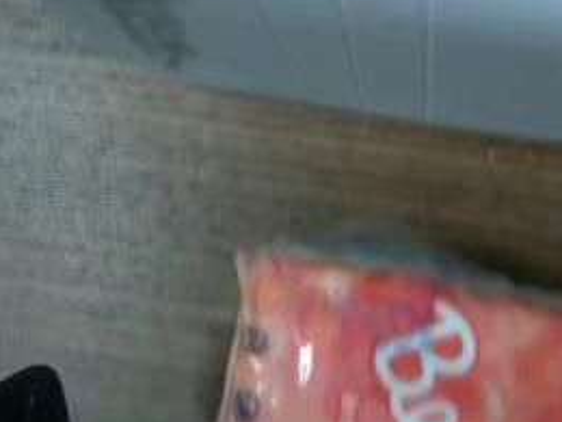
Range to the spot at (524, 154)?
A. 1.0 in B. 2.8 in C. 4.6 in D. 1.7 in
C.
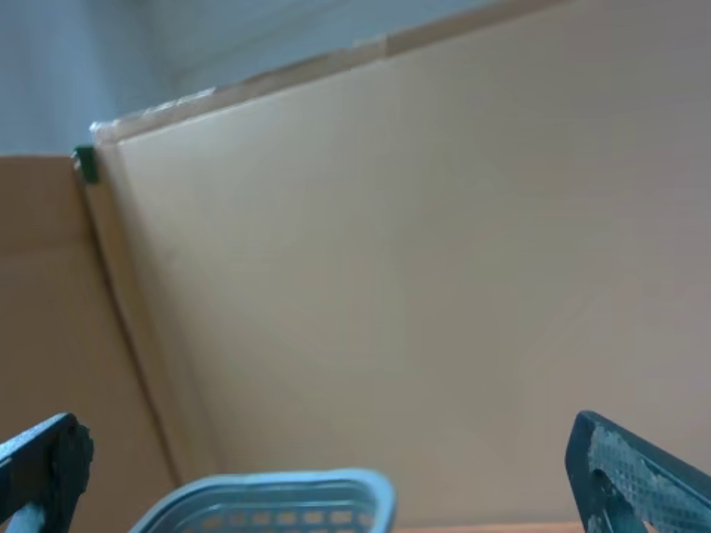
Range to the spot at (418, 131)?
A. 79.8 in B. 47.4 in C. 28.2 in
C.
